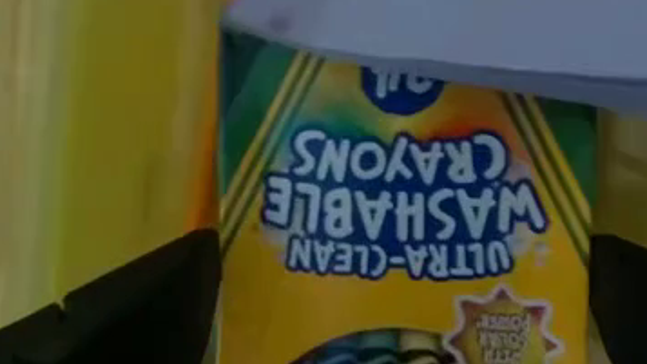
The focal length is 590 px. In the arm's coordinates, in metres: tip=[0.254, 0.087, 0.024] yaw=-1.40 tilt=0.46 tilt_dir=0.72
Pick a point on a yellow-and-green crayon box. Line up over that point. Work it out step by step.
Yellow-and-green crayon box: pixel (401, 283)
Where the gripper would land: (415, 265)
Error right in the picture ≈ -0.001 m
Error up in the picture ≈ -0.002 m
Picture right, in the arm's axes = (cos(yaw), sin(yaw)) = (cos(-1.40), sin(-1.40)) = (0.170, -0.985)
Picture up, in the arm's axes = (-sin(yaw), cos(yaw)) = (0.985, 0.170)
Move = error right × picture right + error up × picture up = -0.001 × (0.170, -0.985) + (-0.002) × (0.985, 0.170) = (-0.002, 0.001) m
New position = tip + move = (0.254, 0.087) + (-0.002, 0.001) = (0.252, 0.088) m
Length of the move = √((-0.002)² + 0.001²) = 0.002 m
Lined up already (within 0.02 m)? 0.002 < 0.02, so yes
